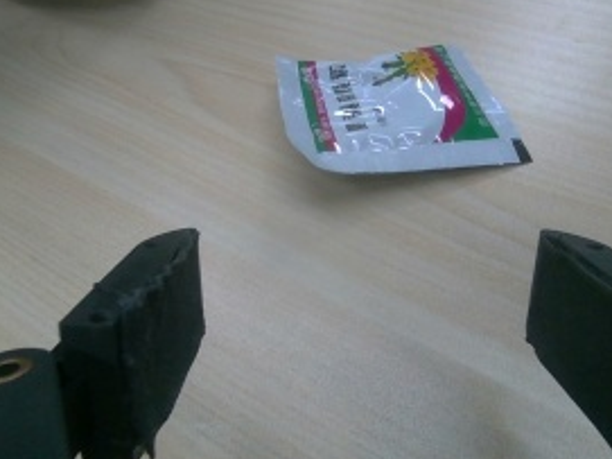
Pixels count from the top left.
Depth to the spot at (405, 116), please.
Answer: 6.8 in or so.
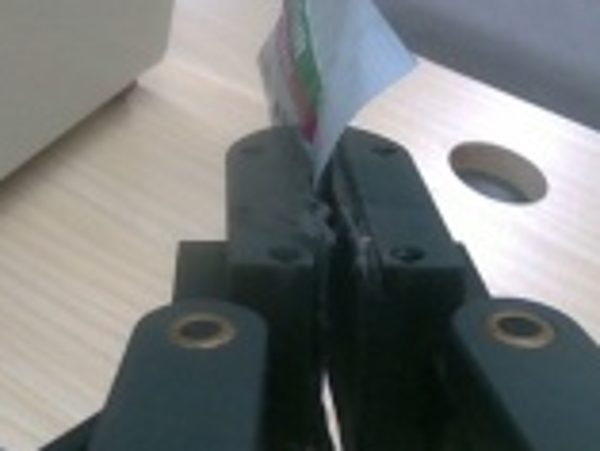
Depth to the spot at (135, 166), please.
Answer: 13.9 in or so.
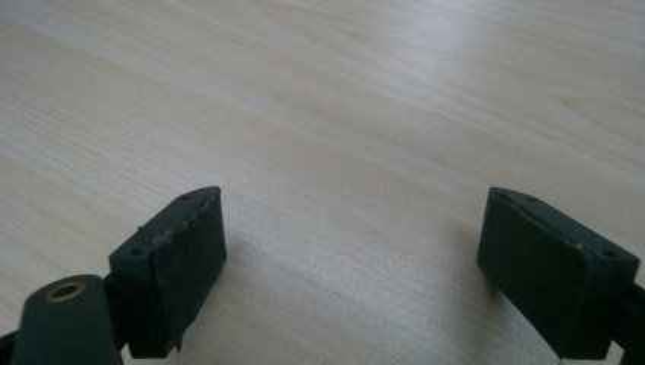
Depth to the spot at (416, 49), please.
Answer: 5.8 in or so.
